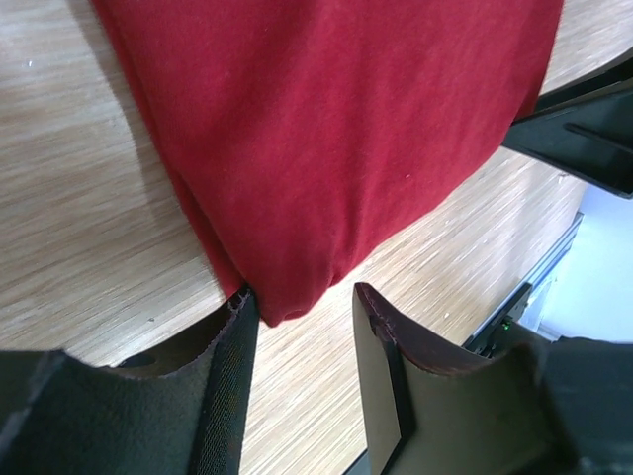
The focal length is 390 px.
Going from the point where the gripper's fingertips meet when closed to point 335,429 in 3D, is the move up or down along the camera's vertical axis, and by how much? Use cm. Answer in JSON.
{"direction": "down", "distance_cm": 13.2}

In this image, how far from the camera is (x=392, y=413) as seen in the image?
77 millimetres

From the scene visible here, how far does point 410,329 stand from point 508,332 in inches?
18.75

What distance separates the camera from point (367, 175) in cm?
16.1

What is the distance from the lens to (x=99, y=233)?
0.117 m

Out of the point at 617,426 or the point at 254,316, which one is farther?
the point at 254,316

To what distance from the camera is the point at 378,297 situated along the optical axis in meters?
0.124

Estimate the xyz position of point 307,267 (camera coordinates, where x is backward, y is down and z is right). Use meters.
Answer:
(-0.154, 0.011, -0.004)

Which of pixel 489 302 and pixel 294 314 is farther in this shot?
pixel 489 302

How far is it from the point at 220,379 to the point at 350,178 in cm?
10.0

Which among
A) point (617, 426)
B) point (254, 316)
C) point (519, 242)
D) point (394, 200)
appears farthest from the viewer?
point (519, 242)

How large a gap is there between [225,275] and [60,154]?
0.230 feet

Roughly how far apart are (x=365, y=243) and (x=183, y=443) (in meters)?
0.129

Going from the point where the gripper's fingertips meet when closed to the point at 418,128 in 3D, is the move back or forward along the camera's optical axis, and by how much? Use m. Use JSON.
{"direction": "forward", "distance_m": 0.025}

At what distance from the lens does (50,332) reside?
119mm

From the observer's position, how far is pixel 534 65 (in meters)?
0.220

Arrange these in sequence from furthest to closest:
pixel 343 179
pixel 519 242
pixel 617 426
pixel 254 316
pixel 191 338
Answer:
pixel 519 242 > pixel 343 179 > pixel 254 316 > pixel 191 338 > pixel 617 426

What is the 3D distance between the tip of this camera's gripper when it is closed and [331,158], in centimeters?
5.0

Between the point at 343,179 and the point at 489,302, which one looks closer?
the point at 343,179

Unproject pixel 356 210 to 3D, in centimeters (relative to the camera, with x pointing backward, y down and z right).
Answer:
(-16.3, -1.2, 1.6)

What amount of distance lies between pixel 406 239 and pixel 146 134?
0.182 m

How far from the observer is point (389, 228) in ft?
0.612

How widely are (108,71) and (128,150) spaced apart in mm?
22

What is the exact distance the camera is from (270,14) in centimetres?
11.4

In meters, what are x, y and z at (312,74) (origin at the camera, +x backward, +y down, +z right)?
(-0.130, -0.055, -0.002)

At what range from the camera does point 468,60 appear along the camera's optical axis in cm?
18.2

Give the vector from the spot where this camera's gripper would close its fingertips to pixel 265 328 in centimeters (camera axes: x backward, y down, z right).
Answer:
(-4.3, 2.5, -2.2)
